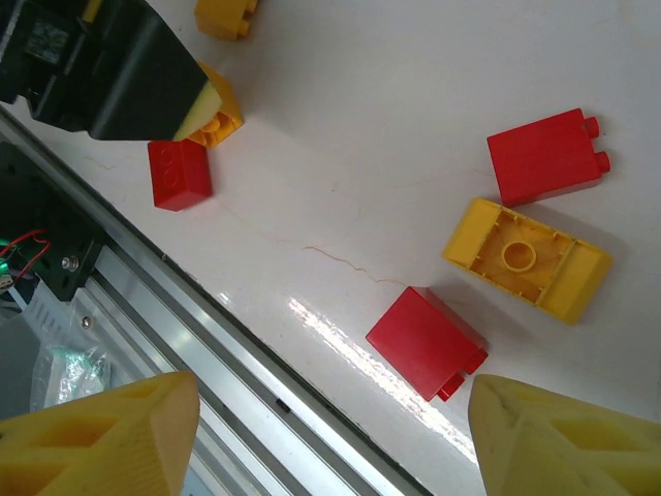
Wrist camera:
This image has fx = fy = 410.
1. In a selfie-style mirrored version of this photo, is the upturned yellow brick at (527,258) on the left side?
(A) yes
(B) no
A
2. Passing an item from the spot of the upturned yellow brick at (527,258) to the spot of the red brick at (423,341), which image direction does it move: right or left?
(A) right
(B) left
B
